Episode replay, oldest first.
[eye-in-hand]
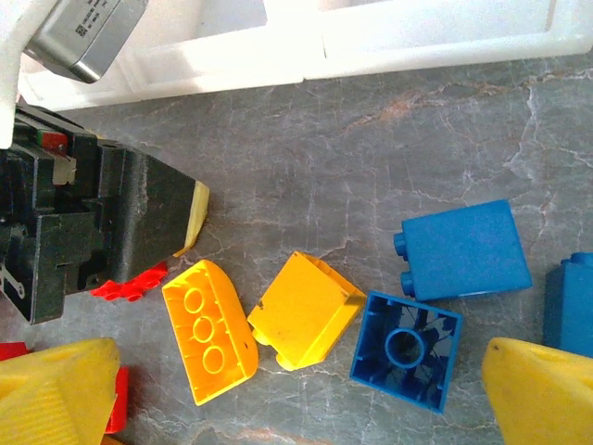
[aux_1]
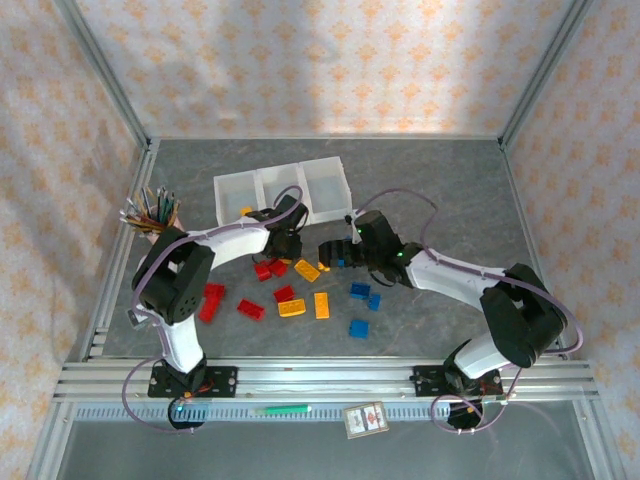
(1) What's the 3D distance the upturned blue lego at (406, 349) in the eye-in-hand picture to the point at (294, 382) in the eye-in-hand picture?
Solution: 2.8 inches
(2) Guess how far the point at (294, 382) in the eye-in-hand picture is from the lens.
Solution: 7.0 inches
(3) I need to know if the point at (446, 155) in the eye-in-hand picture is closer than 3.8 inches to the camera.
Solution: no
